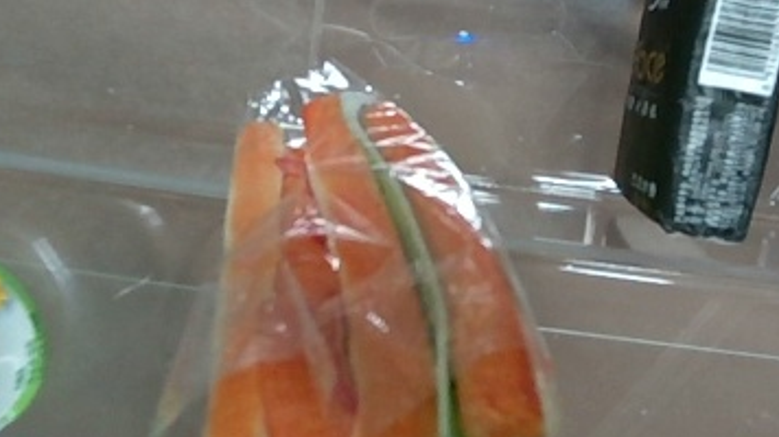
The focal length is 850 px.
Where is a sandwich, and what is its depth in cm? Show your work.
Pixel: (373, 346)
Edge pixels: (216, 362), (554, 394)
Apparent size = sqrt((554 - 216)^2 + (394 - 362)^2) = 340 px
Actual size ≈ 5.2 cm
Distance = focal length * actual size / apparent size = 850 * 5.2 / 340 = 13.0 cm
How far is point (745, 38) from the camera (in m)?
0.209
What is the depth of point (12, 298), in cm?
20.8
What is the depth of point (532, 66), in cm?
34.9
